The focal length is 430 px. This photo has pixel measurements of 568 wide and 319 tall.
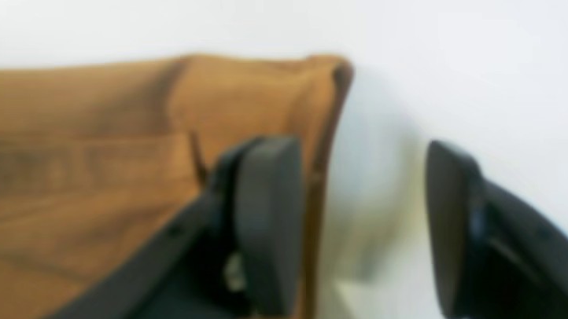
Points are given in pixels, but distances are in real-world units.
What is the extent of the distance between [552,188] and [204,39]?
0.565ft

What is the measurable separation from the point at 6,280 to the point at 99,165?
0.064m

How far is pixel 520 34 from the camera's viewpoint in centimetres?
17.7

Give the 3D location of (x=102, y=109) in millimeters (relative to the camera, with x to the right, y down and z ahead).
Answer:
(-78, -21, 209)

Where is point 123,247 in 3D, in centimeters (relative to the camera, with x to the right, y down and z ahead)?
(-6.4, 3.7, 18.7)

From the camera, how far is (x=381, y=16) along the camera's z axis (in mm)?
191

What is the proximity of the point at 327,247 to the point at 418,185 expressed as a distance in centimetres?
5.2

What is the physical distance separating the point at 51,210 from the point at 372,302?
144 millimetres

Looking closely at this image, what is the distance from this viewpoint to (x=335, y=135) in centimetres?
19.2

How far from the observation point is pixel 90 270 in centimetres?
19.0

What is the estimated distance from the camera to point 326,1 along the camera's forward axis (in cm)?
19.6

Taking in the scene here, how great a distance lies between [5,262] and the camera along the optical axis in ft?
0.651

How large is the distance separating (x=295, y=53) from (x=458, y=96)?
0.076 m

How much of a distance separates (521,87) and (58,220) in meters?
0.204

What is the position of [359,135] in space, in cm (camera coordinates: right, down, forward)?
(3.5, -1.1, 19.6)

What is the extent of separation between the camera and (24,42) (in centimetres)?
22.4

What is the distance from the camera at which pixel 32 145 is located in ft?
0.678

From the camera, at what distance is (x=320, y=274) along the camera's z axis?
204 millimetres
